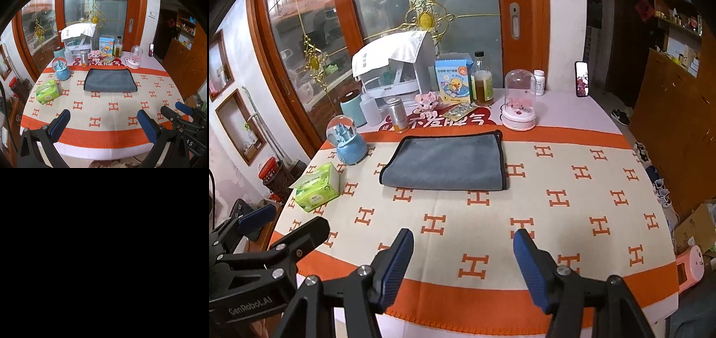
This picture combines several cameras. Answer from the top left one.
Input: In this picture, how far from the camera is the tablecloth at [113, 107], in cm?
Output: Its depth is about 36.9 cm.
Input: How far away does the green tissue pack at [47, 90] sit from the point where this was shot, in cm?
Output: I'd say 34.1 cm.
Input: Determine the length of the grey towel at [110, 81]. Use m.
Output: I'd guess 0.295 m.
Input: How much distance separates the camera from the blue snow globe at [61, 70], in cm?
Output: 42.5 cm.
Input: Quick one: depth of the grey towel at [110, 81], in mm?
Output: Its depth is about 459 mm.
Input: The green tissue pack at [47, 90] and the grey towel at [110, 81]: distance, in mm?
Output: Looks like 356 mm.
